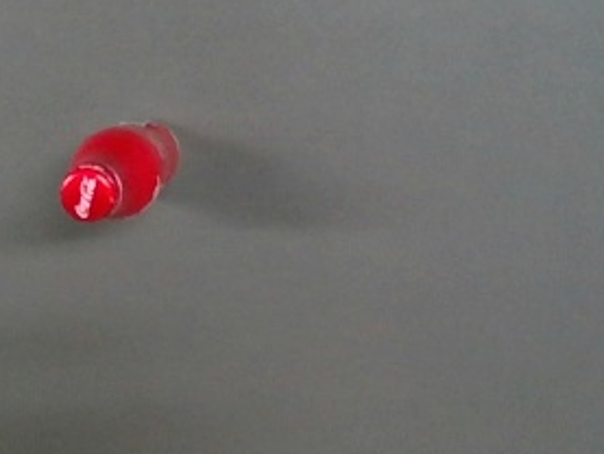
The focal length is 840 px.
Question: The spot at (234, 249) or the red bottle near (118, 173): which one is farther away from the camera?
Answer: the spot at (234, 249)

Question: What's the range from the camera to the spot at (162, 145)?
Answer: 0.541m

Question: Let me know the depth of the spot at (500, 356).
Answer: 0.629m

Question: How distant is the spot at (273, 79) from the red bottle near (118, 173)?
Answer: 0.164m

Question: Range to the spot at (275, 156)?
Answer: 0.591m

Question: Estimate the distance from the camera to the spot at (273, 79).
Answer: 0.581m

